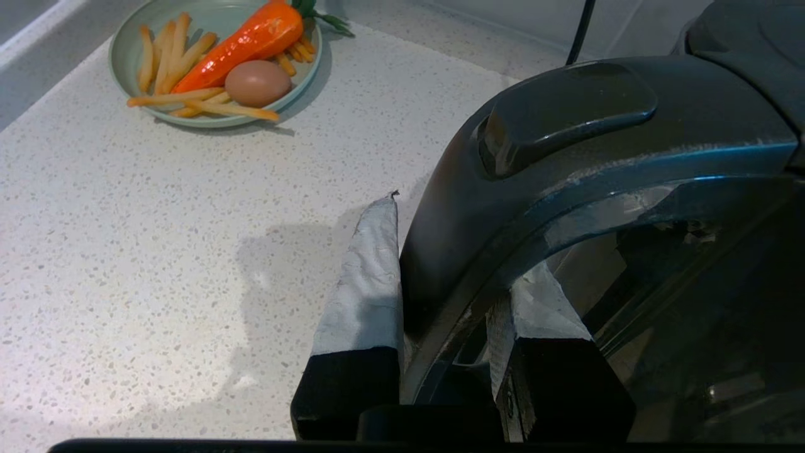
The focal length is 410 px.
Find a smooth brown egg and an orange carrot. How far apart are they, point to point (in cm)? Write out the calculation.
Smooth brown egg: pixel (258, 83), depth ≈ 37.4 cm
Orange carrot: pixel (243, 41), depth ≈ 39.1 cm
Difference in the image plane ≈ 5.2 cm
Depth difference = 39.1 − 37.4 = 1.7 cm
Straight-line distance = √(difference in the image plane² + depth difference²) = √(5.2² + 1.7²) = 5.5 cm
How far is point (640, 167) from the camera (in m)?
0.08
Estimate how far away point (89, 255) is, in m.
0.32
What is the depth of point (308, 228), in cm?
35.4
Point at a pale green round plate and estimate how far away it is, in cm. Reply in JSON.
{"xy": [126, 62], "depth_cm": 39.7}
